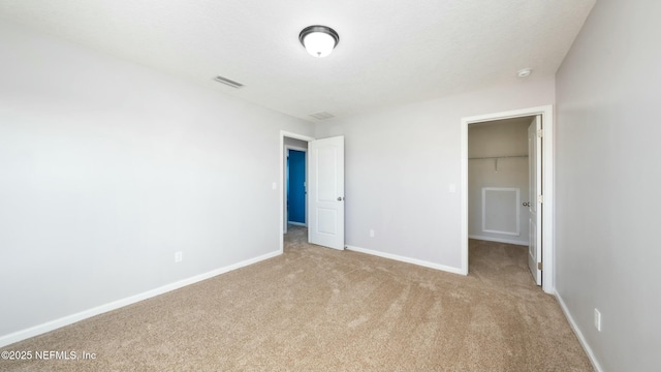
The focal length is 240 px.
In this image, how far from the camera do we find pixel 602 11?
1533 millimetres

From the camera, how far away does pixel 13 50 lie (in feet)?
6.07

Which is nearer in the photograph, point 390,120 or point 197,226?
point 197,226

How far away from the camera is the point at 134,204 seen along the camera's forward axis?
2.47 meters

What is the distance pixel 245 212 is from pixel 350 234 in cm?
186

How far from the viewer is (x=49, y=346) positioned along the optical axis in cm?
181

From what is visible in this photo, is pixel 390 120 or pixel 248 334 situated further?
pixel 390 120

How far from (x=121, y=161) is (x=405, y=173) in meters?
3.48

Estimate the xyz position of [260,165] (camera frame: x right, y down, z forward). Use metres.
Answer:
(-1.09, -0.31, 3.75)

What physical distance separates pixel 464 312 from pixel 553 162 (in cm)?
190

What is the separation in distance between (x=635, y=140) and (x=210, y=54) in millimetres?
3034

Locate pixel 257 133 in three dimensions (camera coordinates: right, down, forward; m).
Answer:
(-1.12, -0.80, 3.69)

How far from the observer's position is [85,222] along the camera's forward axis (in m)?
2.18

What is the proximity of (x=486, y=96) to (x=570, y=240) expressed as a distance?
186 centimetres

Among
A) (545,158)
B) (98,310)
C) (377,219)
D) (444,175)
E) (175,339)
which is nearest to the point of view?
(175,339)

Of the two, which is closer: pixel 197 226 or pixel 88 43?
pixel 88 43

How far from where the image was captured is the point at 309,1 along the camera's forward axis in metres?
1.61

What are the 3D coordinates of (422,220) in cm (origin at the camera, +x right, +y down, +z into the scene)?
(137, 51, 355)

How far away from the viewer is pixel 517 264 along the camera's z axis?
11.6ft

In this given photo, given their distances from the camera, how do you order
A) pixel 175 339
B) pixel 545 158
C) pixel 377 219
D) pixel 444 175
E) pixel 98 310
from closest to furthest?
pixel 175 339 < pixel 98 310 < pixel 545 158 < pixel 444 175 < pixel 377 219

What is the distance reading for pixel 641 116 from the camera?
1150 mm

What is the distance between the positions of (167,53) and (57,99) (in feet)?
3.18

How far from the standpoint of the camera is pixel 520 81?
2.78 metres
